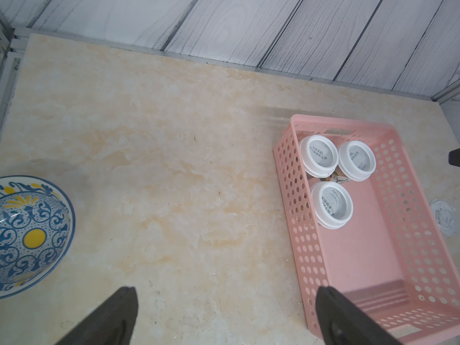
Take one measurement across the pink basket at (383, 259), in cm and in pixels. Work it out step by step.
Real size ≈ 25.5 cm
Edge pixels: (291, 243), (432, 215)
Size in the image = √((432 - 291)² + (243 - 215)²) = 144 px
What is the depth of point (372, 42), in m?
0.464
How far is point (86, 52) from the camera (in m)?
0.358
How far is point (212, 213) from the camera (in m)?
0.321
